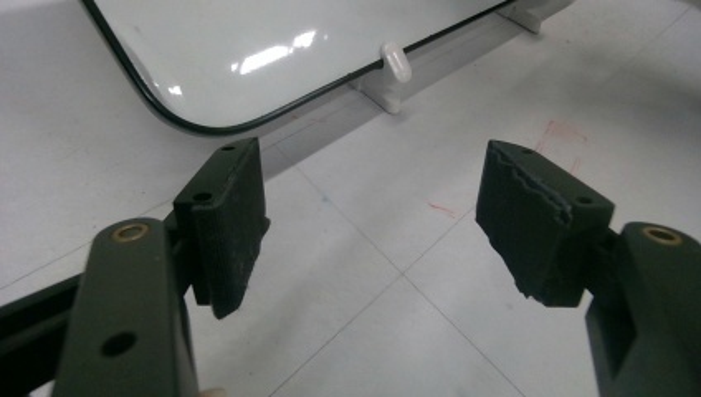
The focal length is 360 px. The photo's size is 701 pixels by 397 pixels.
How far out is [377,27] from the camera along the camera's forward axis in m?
0.188

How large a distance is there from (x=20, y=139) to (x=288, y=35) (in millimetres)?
137

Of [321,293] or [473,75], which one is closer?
[321,293]

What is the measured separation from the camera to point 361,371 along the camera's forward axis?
13.1 centimetres

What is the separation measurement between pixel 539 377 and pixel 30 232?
212mm

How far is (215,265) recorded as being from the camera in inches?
3.17

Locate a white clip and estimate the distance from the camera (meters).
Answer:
[395,65], 0.188 meters

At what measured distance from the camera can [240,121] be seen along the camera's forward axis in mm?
150

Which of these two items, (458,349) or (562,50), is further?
(562,50)

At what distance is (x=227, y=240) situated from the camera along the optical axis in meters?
0.080

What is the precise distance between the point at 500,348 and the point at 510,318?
14 mm

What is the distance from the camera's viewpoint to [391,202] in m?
0.177

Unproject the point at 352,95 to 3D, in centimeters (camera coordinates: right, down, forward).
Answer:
(0.1, -6.3, 21.9)

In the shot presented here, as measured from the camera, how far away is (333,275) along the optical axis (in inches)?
5.98

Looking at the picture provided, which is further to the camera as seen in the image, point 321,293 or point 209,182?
point 321,293

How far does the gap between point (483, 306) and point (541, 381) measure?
0.110ft

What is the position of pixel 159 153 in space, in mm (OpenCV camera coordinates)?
(-94, -23, 176)

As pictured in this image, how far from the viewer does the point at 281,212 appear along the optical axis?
0.545 feet
